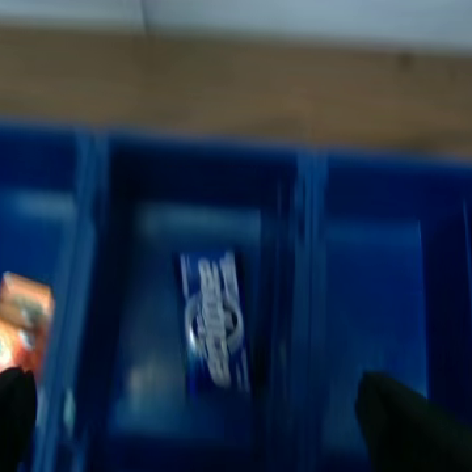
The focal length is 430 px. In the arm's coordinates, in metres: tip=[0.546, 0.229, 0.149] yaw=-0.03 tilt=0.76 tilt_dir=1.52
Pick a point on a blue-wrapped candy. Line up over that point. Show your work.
Blue-wrapped candy: at (214, 321)
Where the gripper would land: (197, 362)
Gap right in the image ≈ 0.008 m
Gap up in the image ≈ 0.020 m
Image right, in the arm's axes = (cos(yaw), sin(yaw)) = (cos(-0.03), sin(-0.03)) = (1.000, -0.030)
Image up, in the arm's axes = (-sin(yaw), cos(yaw)) = (0.030, 1.000)
Move = gap right × image right + gap up × image up = 0.008 × (1.000, -0.030) + 0.020 × (0.030, 1.000) = (0.009, 0.020) m
Target = tip + move = (0.546, 0.229) + (0.009, 0.020) = (0.555, 0.249) m
Distance to move = √(0.009² + 0.020²) = 0.022 m
Lined up to begin with (within 0.02 m)? 0.022 ≥ 0.02, so no
